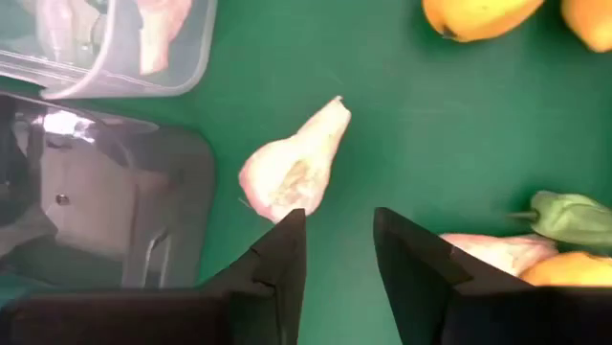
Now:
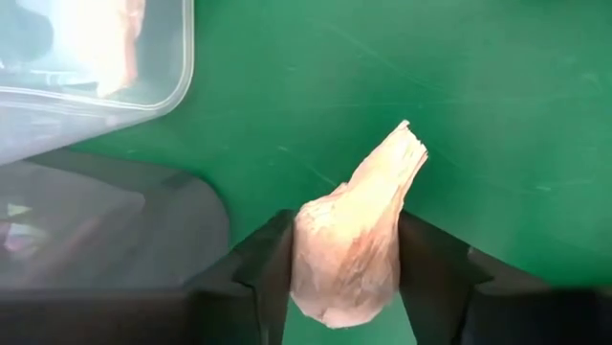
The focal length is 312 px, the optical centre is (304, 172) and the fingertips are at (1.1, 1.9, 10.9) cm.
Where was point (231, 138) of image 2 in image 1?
[225, 115]
